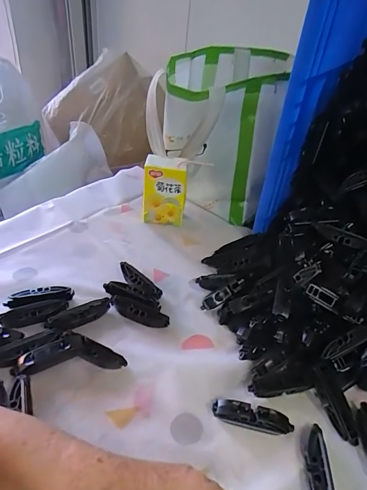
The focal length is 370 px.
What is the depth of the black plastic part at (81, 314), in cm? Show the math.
Opposite edges: (44, 326), (110, 303)
True size ≈ 8.6 cm
Size in the image = sqrt((110 - 44)^2 + (326 - 303)^2) = 70 px
Distance = focal length * true size / size in the image = 370 * 8.6 / 70 = 45.5 cm
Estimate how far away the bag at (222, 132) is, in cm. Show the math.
Opposite edges: (232, 46), (232, 224)
True size ≈ 30.3 cm
Size in the image = 224 - 46 = 178 px
Distance = focal length * true size / size in the image = 370 * 30.3 / 178 = 63.0 cm
